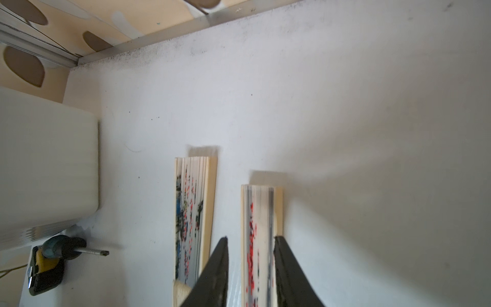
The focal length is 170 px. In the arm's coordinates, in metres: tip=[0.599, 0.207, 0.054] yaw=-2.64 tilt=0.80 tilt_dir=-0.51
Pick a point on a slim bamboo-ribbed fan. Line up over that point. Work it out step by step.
Slim bamboo-ribbed fan: at (261, 226)
Where the gripper would land: (270, 235)
Error right in the image ≈ -0.006 m
Error up in the image ≈ 0.006 m
Image right, in the arm's axes = (cos(yaw), sin(yaw)) = (cos(-2.64), sin(-2.64)) = (-0.877, -0.481)
Image up, in the arm's axes = (-sin(yaw), cos(yaw)) = (0.481, -0.877)
Move = error right * image right + error up * image up = -0.006 * (-0.877, -0.481) + 0.006 * (0.481, -0.877) = (0.008, -0.002) m
Target = tip + move = (0.599, 0.207) + (0.008, -0.002) = (0.607, 0.205) m
Distance to move = sqrt(0.008^2 + (-0.002)^2) = 0.008 m
Lined up to begin with (within 0.02 m)? 0.008 < 0.02, so yes
